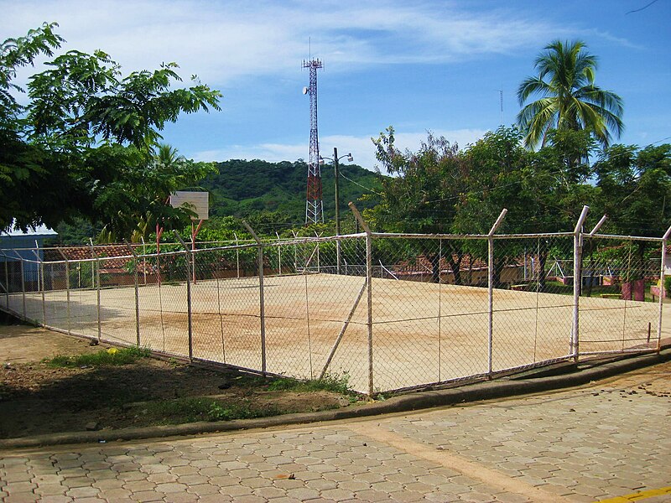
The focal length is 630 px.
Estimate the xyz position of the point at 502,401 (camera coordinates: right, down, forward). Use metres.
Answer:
(2.10, 1.88, 7.95)

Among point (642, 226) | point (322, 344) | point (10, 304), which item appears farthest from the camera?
point (642, 226)

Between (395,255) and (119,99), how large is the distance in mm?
4586

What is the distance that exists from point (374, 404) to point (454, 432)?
103cm

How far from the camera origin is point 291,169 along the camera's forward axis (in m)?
72.4

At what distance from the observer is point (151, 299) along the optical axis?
17797 millimetres

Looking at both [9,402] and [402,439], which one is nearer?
[402,439]

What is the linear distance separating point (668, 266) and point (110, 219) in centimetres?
2565

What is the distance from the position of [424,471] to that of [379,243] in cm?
527

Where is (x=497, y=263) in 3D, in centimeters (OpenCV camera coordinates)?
(275, 21, 1076)

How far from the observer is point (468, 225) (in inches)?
1153

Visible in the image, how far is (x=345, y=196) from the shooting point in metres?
62.0

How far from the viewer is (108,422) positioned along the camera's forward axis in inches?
273

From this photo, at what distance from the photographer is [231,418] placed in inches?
269

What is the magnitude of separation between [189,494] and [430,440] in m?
2.50

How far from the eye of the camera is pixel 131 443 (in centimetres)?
620

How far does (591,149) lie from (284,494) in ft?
83.7

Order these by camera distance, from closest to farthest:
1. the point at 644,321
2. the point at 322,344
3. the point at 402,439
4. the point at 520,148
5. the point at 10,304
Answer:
the point at 402,439 → the point at 322,344 → the point at 644,321 → the point at 10,304 → the point at 520,148

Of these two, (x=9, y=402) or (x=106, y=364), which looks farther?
(x=106, y=364)

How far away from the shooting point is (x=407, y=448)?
19.5 feet

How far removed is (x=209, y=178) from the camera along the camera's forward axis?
10.4 meters

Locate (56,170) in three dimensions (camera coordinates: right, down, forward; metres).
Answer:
(-3.26, -0.95, 7.41)
